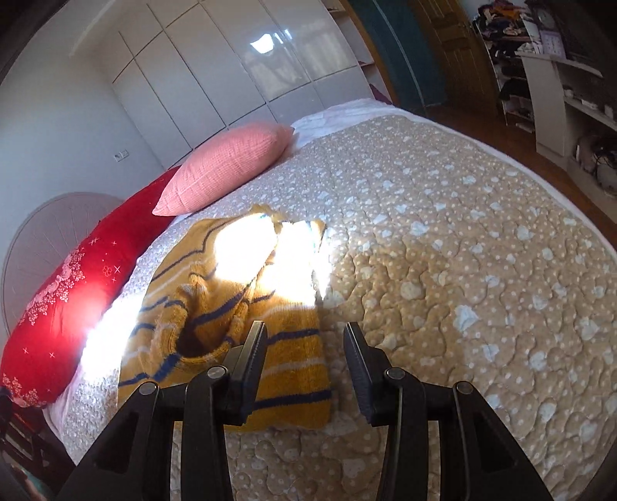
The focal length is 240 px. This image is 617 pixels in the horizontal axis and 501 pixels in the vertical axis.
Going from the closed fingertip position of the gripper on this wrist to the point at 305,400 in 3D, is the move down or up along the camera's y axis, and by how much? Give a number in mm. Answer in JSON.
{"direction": "down", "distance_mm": 35}

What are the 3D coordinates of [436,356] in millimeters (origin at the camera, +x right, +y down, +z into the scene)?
(76, 52, 114)

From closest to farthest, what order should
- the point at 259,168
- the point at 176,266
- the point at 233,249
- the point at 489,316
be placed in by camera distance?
the point at 489,316, the point at 233,249, the point at 176,266, the point at 259,168

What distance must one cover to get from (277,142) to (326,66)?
5.455 feet

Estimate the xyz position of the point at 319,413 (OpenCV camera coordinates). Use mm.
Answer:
(8, 78, 108)

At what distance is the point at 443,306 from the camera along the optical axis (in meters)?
0.13

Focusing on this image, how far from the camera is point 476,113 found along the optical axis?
154.1 cm

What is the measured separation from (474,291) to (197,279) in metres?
0.19

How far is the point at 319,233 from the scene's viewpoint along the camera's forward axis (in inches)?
9.62

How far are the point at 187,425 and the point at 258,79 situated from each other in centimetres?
220.2

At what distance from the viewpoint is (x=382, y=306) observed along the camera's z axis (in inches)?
6.26

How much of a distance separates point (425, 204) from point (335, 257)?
0.342ft

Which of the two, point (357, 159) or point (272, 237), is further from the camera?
point (357, 159)

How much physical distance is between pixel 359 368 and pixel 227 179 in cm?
57.1

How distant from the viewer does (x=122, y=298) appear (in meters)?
0.49

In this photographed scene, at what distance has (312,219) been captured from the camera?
29.5 cm

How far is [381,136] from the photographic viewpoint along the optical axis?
386mm

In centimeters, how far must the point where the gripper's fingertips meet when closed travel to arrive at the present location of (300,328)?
1.9

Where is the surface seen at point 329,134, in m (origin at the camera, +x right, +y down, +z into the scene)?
(0.065, -0.340, 0.544)

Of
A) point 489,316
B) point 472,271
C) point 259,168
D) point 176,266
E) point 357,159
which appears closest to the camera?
point 489,316

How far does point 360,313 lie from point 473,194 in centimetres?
16.3

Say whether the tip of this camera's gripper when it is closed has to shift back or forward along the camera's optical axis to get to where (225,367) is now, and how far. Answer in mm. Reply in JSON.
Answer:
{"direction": "back", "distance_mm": 45}

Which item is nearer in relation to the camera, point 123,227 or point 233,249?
point 233,249

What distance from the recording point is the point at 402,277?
6.59 inches

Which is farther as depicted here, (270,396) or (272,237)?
(272,237)

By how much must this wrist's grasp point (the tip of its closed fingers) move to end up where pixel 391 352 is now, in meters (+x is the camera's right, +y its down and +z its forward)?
(0.052, 0.017, 0.001)

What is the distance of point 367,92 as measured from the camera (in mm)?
1554
